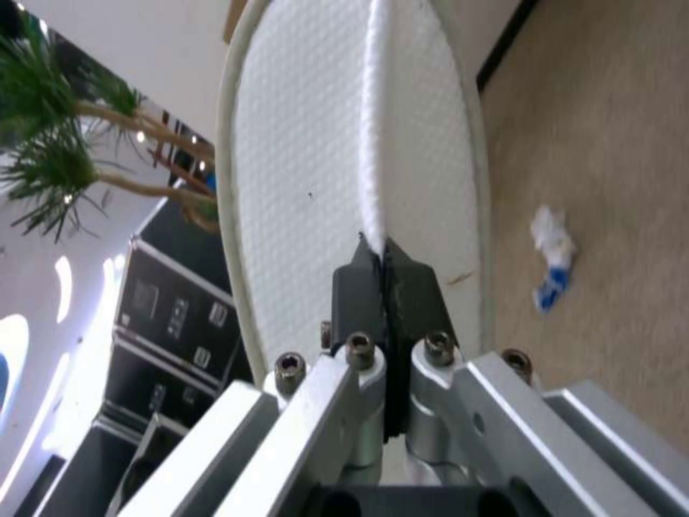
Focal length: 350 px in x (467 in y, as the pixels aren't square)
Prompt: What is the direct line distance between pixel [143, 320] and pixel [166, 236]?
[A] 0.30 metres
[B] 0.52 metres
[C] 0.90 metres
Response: [B] 0.52 metres

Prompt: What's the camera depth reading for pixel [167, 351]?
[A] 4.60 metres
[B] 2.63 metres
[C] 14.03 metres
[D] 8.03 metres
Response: [B] 2.63 metres

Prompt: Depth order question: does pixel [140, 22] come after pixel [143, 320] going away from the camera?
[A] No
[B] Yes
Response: [A] No

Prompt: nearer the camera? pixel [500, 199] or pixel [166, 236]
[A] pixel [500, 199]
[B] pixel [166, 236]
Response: [A] pixel [500, 199]

